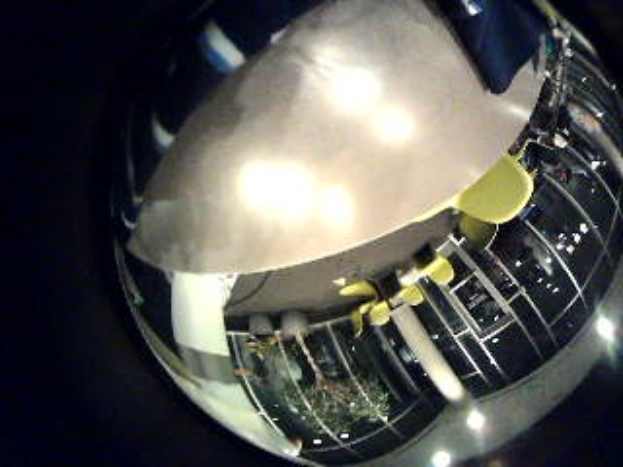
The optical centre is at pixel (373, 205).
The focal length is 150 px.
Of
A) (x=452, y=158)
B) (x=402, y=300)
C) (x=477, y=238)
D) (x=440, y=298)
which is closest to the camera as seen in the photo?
(x=452, y=158)

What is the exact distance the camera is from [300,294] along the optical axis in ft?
5.762

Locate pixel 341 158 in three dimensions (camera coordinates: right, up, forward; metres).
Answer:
(-0.016, 0.024, 0.071)

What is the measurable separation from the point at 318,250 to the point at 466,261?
3.755m

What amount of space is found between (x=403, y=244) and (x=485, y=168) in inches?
81.83

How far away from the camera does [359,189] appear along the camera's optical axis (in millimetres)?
89

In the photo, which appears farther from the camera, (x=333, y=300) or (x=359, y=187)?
(x=333, y=300)

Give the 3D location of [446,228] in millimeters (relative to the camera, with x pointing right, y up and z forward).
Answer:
(1442, -456, 2687)

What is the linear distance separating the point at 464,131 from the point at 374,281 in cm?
296.7

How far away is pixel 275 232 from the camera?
0.078 m

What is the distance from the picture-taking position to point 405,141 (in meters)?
0.082

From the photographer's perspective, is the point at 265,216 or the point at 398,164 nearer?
the point at 265,216

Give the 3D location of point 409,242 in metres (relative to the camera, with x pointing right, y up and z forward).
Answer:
(0.553, -0.564, 2.173)

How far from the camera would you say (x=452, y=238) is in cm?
306.1

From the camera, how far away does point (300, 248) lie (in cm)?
9.7

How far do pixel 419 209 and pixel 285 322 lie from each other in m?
3.022

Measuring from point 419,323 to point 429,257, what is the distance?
6.185 ft

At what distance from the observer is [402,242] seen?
2040mm

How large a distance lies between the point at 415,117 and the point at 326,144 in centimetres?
5.2

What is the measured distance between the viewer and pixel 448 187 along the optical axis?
14.5 cm

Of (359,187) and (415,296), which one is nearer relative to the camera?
(359,187)

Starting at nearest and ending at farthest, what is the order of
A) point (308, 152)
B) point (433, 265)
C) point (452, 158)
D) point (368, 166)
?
point (308, 152) → point (368, 166) → point (452, 158) → point (433, 265)

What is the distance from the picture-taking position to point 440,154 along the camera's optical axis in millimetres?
105
